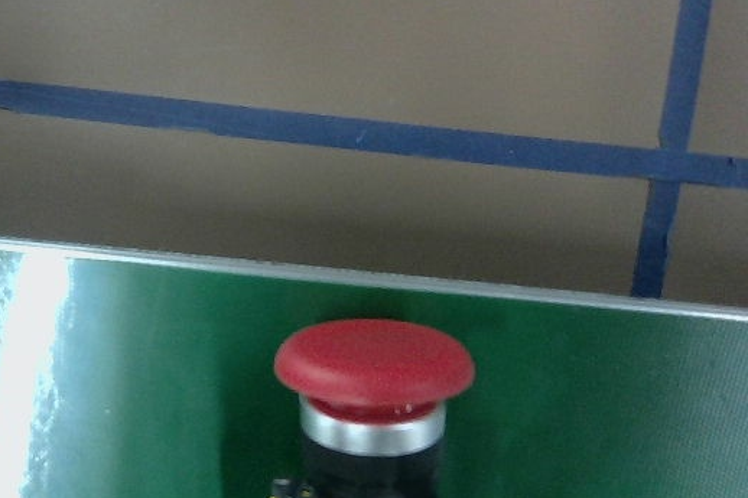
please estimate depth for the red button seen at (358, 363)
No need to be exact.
0.14m
